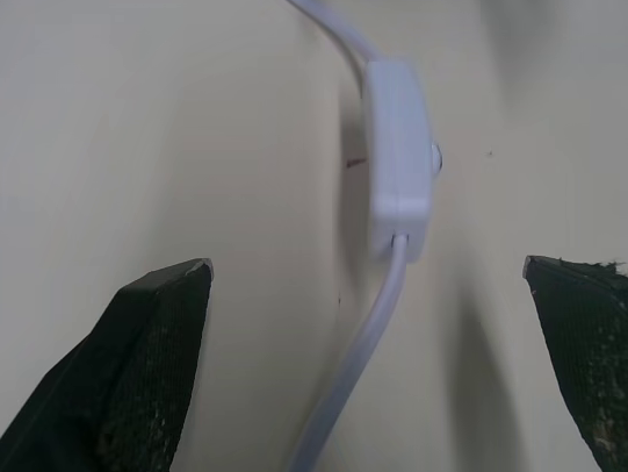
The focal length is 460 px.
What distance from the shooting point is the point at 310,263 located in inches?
5.28

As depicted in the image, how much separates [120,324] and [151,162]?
3.62 inches

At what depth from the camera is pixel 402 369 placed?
0.12m

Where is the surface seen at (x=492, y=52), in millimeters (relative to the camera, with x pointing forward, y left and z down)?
(167, -67, -69)

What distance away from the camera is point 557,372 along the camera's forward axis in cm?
8.8

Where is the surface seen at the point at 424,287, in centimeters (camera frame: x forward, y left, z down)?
(12.9, -3.1, 1.5)

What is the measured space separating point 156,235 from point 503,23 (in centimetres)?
15.1

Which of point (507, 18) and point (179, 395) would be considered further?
point (507, 18)

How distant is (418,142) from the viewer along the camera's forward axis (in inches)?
4.25

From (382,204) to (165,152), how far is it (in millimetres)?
85

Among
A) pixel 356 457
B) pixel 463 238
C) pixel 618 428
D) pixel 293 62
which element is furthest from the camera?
pixel 293 62

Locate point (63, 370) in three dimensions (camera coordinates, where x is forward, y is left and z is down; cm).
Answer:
(6.4, 3.5, 1.9)

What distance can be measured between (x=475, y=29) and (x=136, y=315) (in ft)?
0.54

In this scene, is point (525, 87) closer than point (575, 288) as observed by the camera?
No

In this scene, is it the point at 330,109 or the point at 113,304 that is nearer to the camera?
the point at 113,304

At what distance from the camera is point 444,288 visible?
128 millimetres

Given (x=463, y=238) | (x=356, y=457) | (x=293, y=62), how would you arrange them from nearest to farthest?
1. (x=356, y=457)
2. (x=463, y=238)
3. (x=293, y=62)

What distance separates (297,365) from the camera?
4.69 inches

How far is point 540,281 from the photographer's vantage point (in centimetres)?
9.3

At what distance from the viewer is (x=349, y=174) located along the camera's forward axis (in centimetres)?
14.7

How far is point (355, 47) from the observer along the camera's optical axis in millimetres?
170

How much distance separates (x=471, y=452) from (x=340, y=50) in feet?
0.46

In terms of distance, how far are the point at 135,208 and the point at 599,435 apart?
13.1 centimetres
